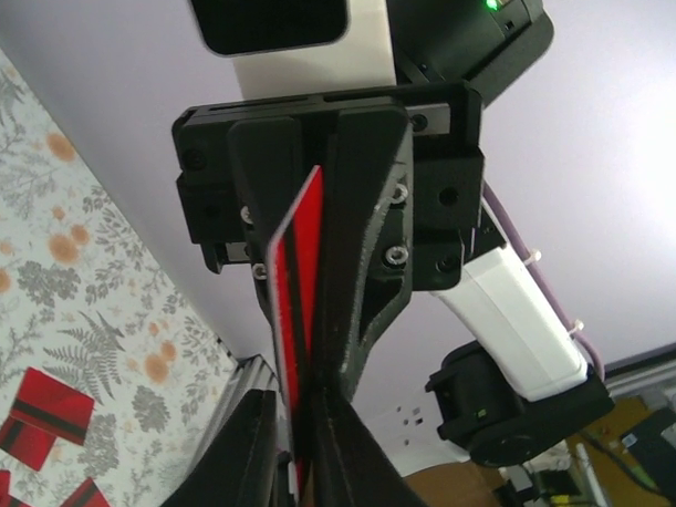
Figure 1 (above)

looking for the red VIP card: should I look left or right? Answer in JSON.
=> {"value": "left"}
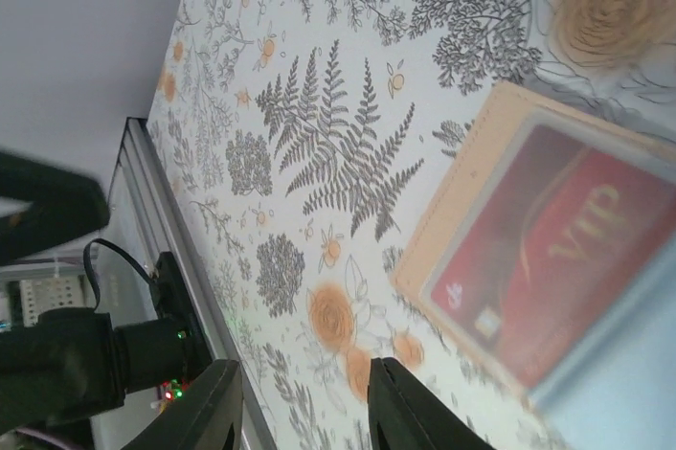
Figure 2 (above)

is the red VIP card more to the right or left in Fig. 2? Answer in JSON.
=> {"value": "right"}
